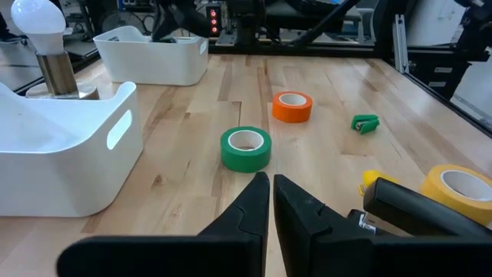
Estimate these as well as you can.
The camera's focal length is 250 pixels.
TCP lateral offset to the green tape roll at pixel column 244, row 141 ... left: 1.5 cm
the green tape roll at pixel column 244, row 141 z-depth ... 31.7 cm
the white bin at pixel column 72, row 146 horizontal offset from tool tip ... left: 14.1 cm
the white bin at pixel column 72, row 146 depth along approach from fingertips ... 7.4 cm
